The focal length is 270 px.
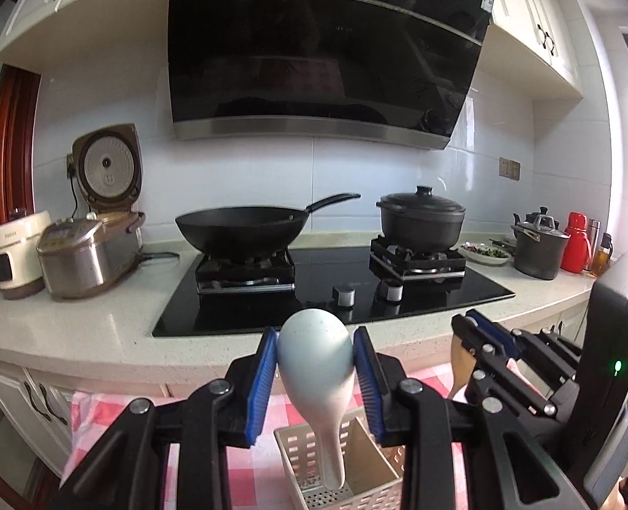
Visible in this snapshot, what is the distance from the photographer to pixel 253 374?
0.09 metres

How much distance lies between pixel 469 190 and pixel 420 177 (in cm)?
28.1

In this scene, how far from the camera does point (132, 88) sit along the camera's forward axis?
660mm

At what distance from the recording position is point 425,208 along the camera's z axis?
2.006ft

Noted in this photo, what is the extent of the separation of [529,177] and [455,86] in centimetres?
82.6

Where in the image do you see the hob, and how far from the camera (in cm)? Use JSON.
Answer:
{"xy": [317, 296], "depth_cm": 55.6}

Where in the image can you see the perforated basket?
[353,504]

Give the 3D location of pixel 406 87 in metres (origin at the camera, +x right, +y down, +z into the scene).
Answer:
(0.280, -0.514, 0.688)

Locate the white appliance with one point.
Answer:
(14, 254)

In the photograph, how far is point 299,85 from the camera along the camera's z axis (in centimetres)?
65.2

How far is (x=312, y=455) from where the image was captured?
0.21 m

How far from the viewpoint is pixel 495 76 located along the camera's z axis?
35.25 inches

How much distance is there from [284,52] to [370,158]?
48.5cm

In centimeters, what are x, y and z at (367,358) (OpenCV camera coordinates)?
(2.0, 3.9, 9.6)

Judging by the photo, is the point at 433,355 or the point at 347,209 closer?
the point at 433,355

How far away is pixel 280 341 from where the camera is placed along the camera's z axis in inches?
4.61

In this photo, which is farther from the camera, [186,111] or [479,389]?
[186,111]

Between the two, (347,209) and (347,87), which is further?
(347,209)

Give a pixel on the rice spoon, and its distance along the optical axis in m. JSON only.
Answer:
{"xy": [315, 358], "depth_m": 0.107}

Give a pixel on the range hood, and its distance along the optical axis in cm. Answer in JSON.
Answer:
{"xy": [331, 61], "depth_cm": 61.0}

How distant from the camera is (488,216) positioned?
1.11 meters

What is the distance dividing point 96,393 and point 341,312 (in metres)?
0.50
